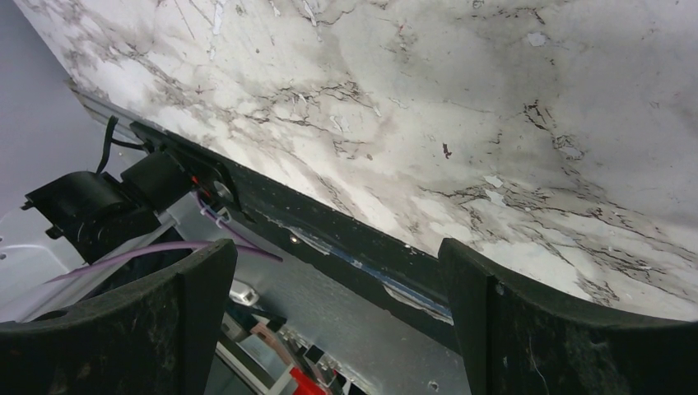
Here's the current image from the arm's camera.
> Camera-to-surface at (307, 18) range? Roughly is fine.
17 centimetres
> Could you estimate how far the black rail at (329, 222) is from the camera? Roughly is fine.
31 centimetres
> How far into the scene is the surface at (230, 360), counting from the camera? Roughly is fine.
189 centimetres
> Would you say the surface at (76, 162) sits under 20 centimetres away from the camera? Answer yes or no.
no
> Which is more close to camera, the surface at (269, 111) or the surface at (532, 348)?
the surface at (532, 348)
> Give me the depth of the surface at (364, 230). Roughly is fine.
28 centimetres
